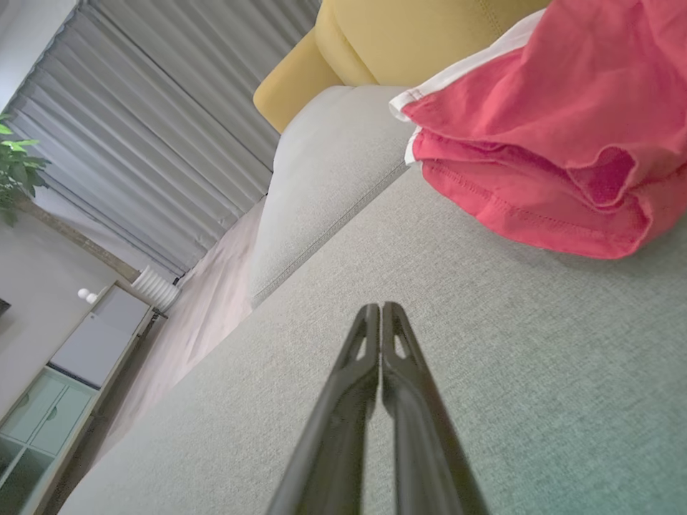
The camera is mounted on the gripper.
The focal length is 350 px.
Input: The spot at [240, 270] or the spot at [286, 38], which one's closer?
Output: spot at [240, 270]
Input: If I'm looking through this camera, how far away is the spot at [172, 445], in centimeters? Digits only.
Output: 34
Input: Estimate the distance between the camera and the spot at [5, 41]. (in centimeters) Digits only.
Output: 294
Input: depth from camera for the spot at [200, 48]
(in centimeters) Digits only.
Output: 314
Input: Quick one: depth of the spot at [210, 64], in centimeters? Digits only.
Output: 320
Input: How far is the spot at [210, 64] located from the spot at [203, 89], in centimeters? Digits only.
Output: 21
Input: Does the gap between the lens and the spot at [203, 89] exceed 770 centimetres?
Output: No
Input: What's the 3D distance the spot at [240, 270] to the spot at [5, 41], in centimeters? Digits only.
Output: 273
